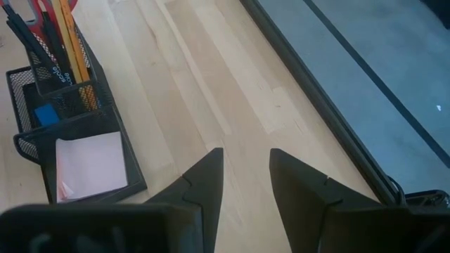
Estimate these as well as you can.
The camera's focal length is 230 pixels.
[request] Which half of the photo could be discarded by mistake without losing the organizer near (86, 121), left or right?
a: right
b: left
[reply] a: right
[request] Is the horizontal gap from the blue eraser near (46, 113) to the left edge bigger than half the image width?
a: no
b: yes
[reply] a: no
